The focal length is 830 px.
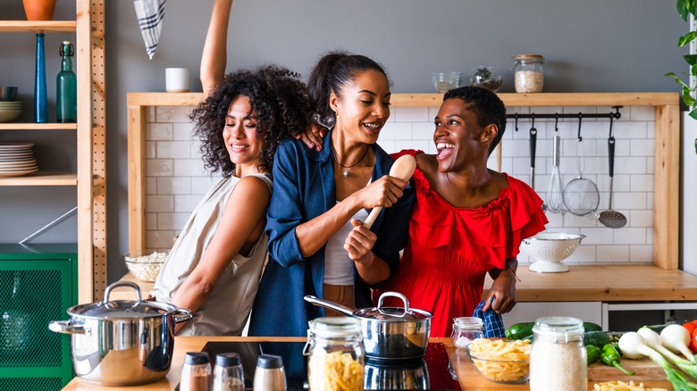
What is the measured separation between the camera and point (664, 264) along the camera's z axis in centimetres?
448

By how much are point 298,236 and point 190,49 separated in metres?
2.26

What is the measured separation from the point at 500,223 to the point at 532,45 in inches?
79.5

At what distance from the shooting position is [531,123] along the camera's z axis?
455 centimetres

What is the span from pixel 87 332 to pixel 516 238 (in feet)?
5.14

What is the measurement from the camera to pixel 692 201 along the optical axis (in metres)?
4.40

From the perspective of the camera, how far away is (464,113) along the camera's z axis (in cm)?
282

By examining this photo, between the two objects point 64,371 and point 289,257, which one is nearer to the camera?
point 289,257

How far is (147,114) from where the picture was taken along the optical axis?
4.52 m

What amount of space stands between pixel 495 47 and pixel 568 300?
146 centimetres

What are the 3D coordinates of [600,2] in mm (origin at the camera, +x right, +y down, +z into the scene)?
(1384, -1061, 4551)

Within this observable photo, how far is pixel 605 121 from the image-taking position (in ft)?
15.0

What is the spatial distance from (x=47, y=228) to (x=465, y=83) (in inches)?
94.6

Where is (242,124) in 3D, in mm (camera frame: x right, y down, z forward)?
(-344, -231, 2693)

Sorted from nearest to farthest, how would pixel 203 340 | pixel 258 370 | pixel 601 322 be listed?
pixel 258 370 → pixel 203 340 → pixel 601 322

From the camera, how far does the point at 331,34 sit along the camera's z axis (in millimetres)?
4484

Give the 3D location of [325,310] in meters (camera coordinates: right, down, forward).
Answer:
(-0.07, 0.38, 2.72)

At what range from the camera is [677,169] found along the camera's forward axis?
446 cm

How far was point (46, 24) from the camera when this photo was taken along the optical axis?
4.14 meters

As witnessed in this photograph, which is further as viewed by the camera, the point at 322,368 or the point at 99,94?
the point at 99,94

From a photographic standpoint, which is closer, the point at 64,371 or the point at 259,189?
the point at 259,189

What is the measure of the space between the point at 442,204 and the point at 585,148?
2.06 metres

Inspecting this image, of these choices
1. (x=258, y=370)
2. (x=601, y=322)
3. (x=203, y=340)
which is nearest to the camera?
(x=258, y=370)
